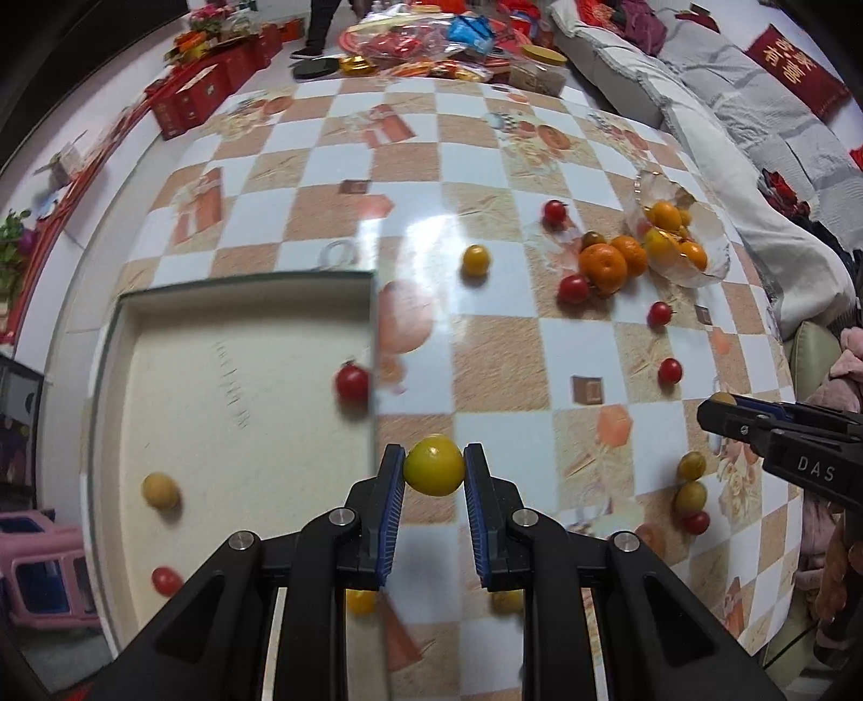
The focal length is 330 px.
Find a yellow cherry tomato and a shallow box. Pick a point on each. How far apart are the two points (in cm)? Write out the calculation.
Yellow cherry tomato: pixel (434, 465), depth ~ 11.0 cm
Shallow box: pixel (372, 345), depth ~ 19.0 cm
Difference across the image ~ 5.8 cm
Depth difference = 19.0 - 11.0 = 8.0 cm
Total distance = sqrt(difference across the image**2 + depth difference**2) = sqrt(5.8**2 + 8.0**2) = 9.9 cm
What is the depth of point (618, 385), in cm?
21.3
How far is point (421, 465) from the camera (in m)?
0.111
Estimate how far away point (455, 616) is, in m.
0.159
